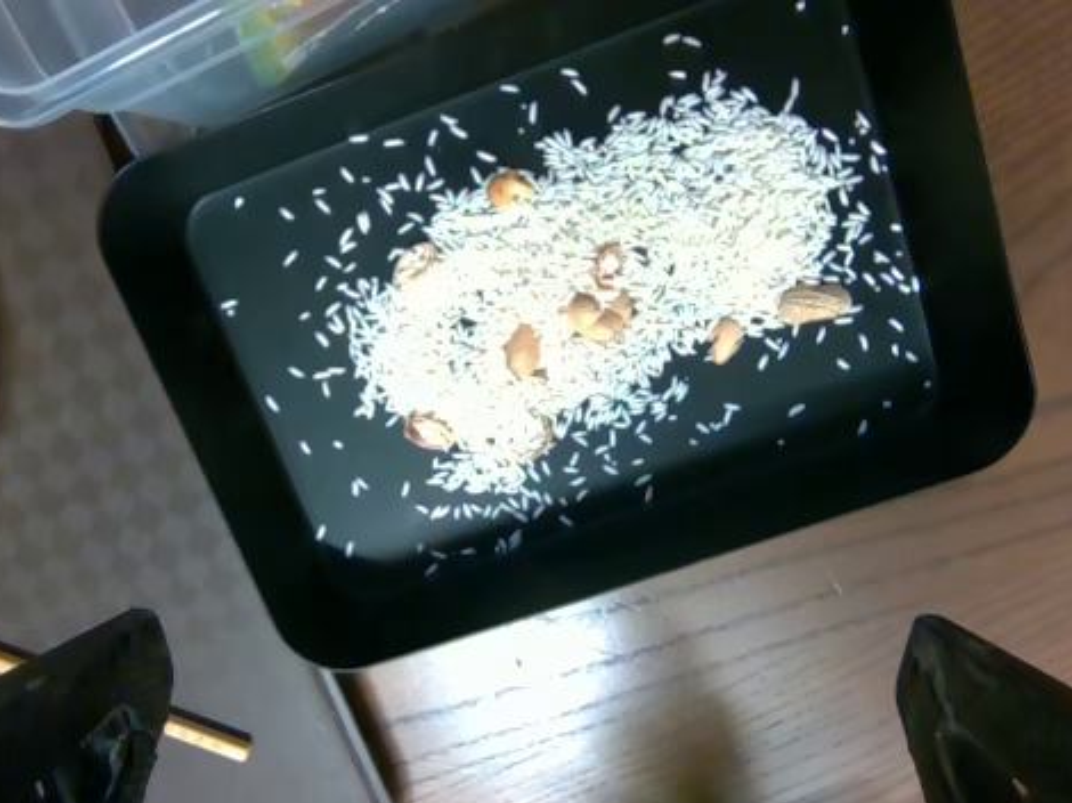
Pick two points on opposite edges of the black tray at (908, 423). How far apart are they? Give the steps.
Physical span: about 27.6 cm
Edge pixels: (184, 420), (982, 161)
Span in pixels = sqrt((982 - 184)^2 + (420 - 161)^2) = 839 px
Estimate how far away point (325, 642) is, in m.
0.277
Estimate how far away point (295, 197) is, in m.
0.270
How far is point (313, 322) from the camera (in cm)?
27.9
